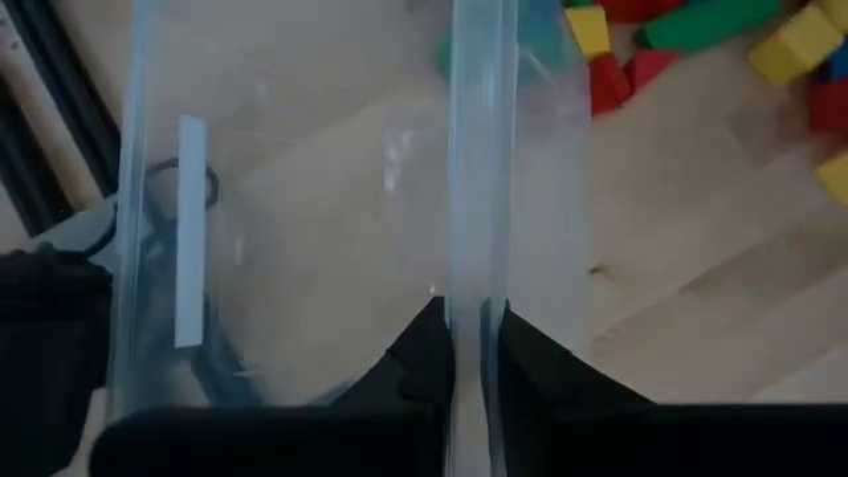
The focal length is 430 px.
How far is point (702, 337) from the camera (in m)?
0.284
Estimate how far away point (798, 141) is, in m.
0.283
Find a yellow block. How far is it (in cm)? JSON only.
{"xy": [799, 47], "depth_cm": 26.9}
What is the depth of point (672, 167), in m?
0.286
